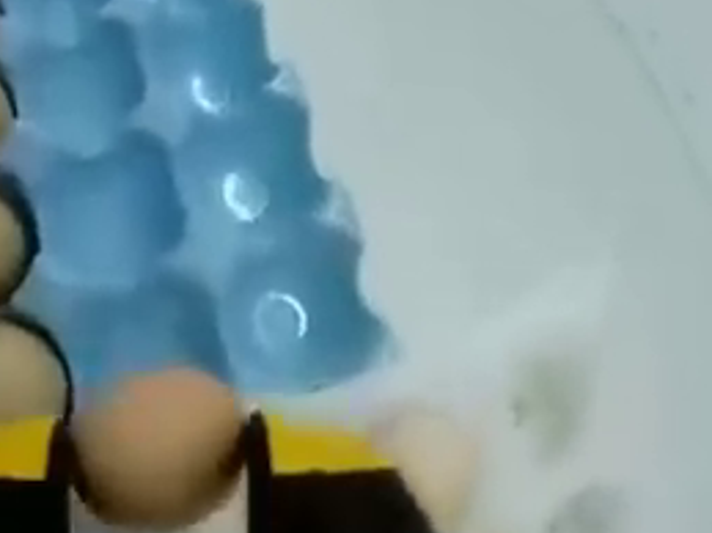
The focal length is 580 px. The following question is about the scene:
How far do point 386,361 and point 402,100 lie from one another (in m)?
0.115

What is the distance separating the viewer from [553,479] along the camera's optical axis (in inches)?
7.16

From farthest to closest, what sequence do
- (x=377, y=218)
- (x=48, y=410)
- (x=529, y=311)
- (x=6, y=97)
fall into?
(x=377, y=218)
(x=529, y=311)
(x=6, y=97)
(x=48, y=410)

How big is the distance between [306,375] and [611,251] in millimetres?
153

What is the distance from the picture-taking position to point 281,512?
0.081 m

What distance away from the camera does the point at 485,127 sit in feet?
0.797

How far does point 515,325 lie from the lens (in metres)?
0.192

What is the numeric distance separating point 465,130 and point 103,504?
198 mm

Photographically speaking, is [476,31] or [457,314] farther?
[476,31]

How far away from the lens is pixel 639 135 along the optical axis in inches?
10.60

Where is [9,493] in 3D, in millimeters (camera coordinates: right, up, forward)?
(-47, -37, 71)

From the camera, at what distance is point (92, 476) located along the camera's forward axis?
9.8 centimetres

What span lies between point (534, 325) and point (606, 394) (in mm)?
42

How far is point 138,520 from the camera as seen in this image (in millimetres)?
99

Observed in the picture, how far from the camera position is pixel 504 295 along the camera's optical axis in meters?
0.222

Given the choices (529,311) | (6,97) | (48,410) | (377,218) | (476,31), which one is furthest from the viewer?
(476,31)

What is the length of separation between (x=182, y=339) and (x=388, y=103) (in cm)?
12.9

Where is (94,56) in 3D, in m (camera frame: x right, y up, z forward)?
(-0.092, 0.075, 0.181)

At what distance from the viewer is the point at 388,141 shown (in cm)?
22.8

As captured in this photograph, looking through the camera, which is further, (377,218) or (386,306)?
(377,218)

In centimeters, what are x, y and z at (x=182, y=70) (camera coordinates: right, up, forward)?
(-6.0, 7.0, 19.0)

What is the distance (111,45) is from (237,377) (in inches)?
4.86
